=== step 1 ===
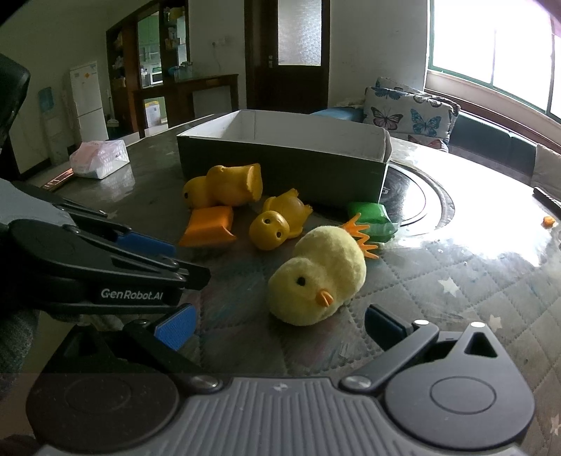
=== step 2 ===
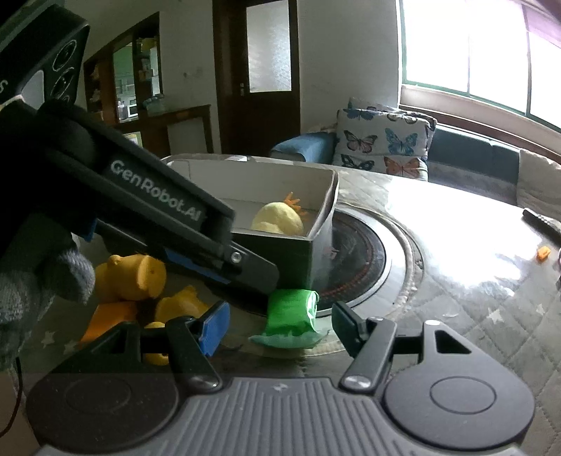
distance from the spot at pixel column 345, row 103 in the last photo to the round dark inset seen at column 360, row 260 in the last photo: 1806mm.
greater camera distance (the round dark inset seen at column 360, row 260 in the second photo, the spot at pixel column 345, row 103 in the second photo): The spot at pixel column 345, row 103 in the second photo.
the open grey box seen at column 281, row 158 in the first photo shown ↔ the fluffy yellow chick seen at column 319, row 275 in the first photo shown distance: 174mm.
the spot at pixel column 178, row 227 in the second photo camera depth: 78mm.
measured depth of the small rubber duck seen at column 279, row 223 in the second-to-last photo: 221mm.
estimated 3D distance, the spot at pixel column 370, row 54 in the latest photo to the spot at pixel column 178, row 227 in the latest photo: 2014mm.
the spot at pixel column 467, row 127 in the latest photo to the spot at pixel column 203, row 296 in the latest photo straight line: 2187mm.
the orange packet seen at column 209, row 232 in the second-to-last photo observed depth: 226mm.
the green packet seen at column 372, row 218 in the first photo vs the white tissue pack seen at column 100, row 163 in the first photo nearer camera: The green packet.
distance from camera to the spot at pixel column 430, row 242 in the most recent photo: 313mm.
